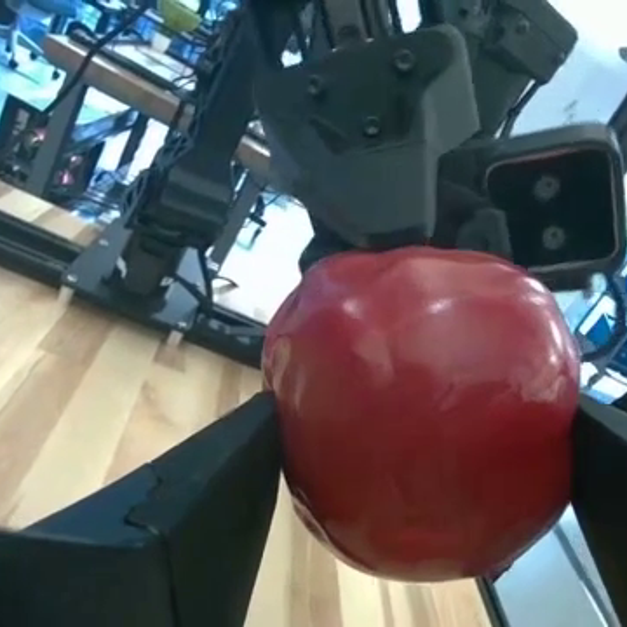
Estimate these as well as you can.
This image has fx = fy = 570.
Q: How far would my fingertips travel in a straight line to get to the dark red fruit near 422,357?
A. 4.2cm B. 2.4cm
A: B
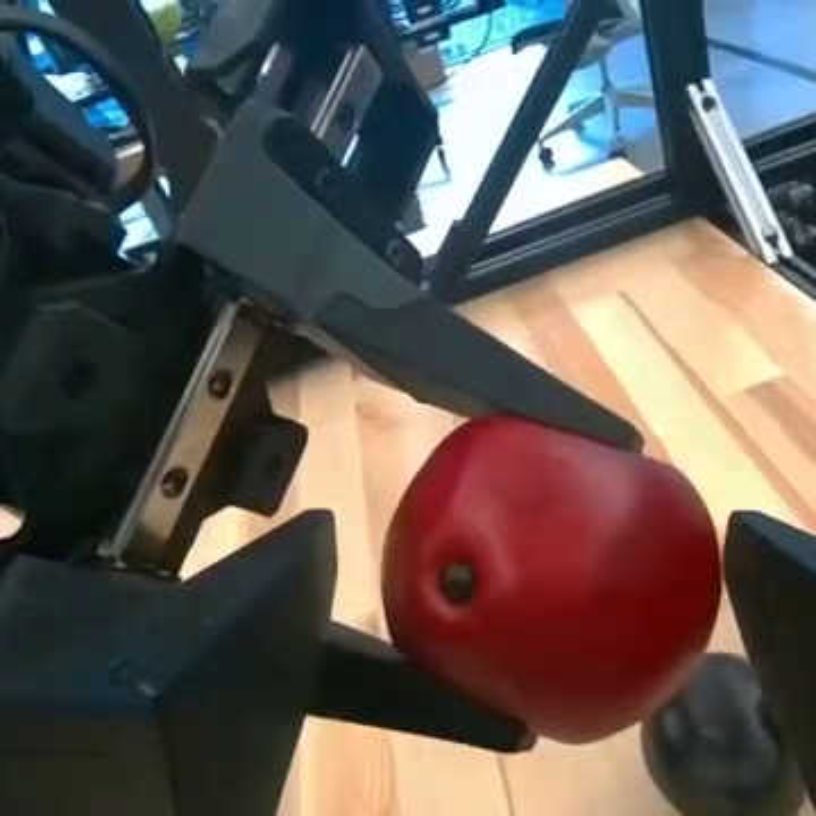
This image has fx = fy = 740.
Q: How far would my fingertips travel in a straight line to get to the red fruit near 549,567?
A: 1.0cm.
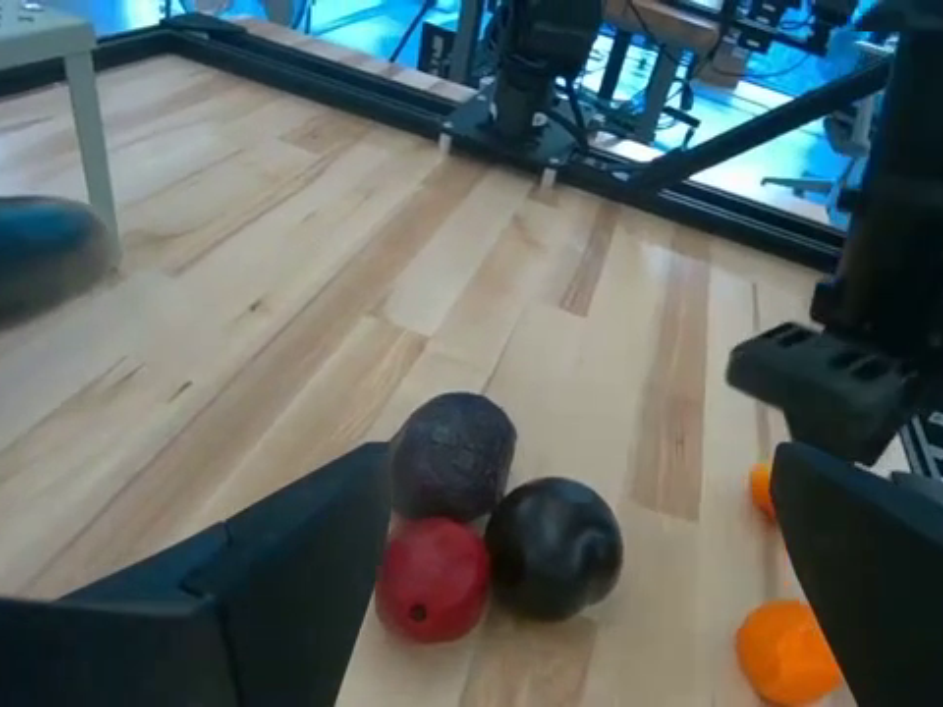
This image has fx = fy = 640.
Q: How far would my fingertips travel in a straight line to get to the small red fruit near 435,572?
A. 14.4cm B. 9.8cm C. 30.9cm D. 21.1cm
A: A
